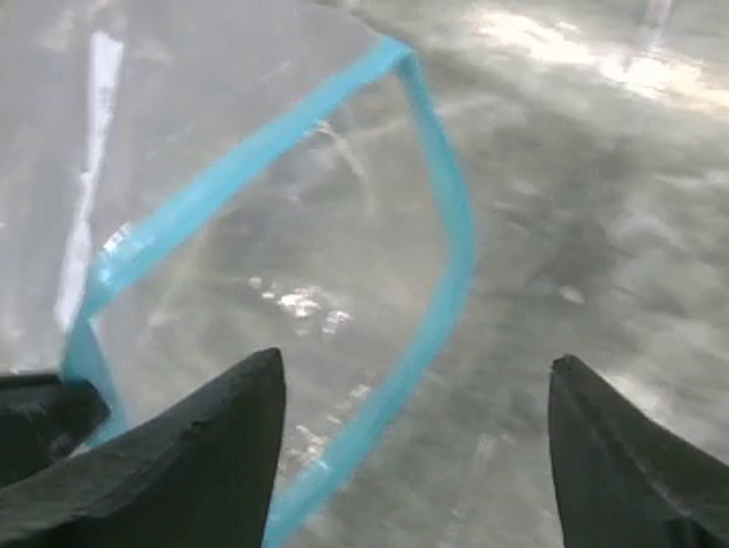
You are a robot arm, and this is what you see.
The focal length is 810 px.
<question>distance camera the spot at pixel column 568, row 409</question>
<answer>About 11.3 cm.</answer>
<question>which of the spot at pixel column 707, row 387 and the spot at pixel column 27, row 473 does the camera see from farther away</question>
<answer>The spot at pixel column 707, row 387.</answer>
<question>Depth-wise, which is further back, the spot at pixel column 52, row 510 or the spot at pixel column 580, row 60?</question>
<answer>The spot at pixel column 580, row 60.</answer>
